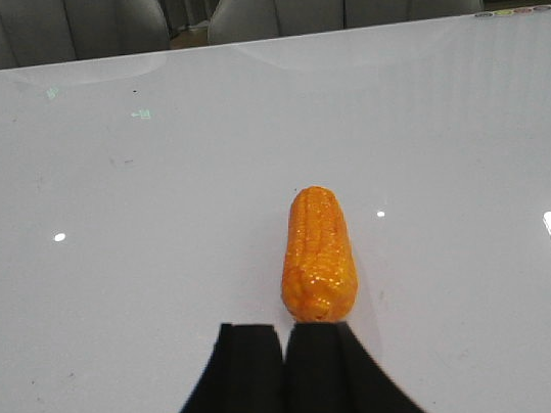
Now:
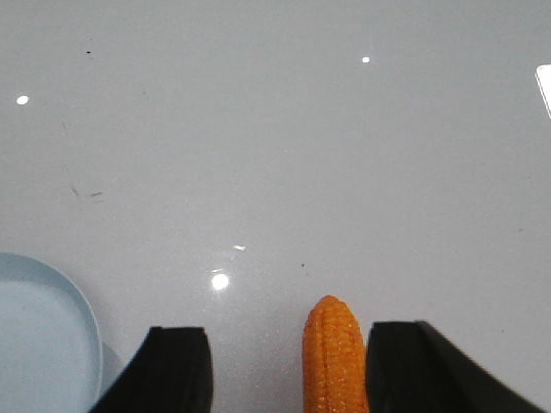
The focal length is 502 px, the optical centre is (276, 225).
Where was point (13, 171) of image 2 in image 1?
[63, 152]
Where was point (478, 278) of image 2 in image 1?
[443, 187]
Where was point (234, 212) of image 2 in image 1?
[241, 164]
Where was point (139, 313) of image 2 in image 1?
[155, 221]
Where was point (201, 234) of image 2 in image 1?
[212, 177]
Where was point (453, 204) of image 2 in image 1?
[422, 150]
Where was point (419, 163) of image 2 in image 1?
[395, 130]
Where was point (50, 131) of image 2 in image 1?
[97, 131]
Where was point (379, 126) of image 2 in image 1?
[364, 114]
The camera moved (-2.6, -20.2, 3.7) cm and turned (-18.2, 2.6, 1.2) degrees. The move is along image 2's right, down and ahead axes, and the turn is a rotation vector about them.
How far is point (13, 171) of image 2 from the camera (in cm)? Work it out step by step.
Same point in image 1: (63, 152)
Lens distortion: small
With the camera's turn undone = (63, 152) rotated by (18.2, -2.6, -1.2) degrees = (8, -23)
Disparity in y = -23 − 171 = -194 px
Pixels from centre = -23 − 225 = -248 px
Depth = (focal length × move down − pixels from centre × move ahead) / disparity = (502 × (-20.2) − (-248) × 3.7) / (-194) = (-10140.4 − (-917.6)) / (-194) = -9222.8 / (-194) = 47.5 cm
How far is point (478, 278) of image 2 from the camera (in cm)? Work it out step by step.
Same point in image 1: (443, 187)
Lens distortion: small
With the camera's turn undone = (443, 187) rotated by (18.2, -2.6, -1.2) degrees = (427, 15)
Disparity in y = 15 − 278 = -263 px
Pixels from centre = 15 − 225 = -210 px
Depth = (focal length × move down − pixels from centre × move ahead) / disparity = (502 × (-20.2) − (-210) × 3.7) / (-263) = (-10140.4 − (-777)) / (-263) = -9363.4 / (-263) = 35.6 cm
